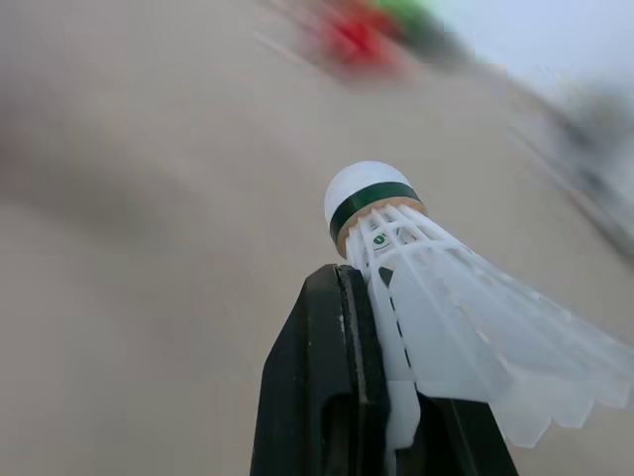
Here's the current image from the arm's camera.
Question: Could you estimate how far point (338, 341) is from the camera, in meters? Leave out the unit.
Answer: 0.062

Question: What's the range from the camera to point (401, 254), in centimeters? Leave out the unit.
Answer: 7.7

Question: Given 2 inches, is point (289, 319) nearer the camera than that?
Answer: no

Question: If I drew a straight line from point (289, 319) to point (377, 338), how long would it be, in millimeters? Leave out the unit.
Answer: 17

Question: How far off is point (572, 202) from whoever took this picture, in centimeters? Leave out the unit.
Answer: 39.2

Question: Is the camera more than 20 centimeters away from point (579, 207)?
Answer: yes

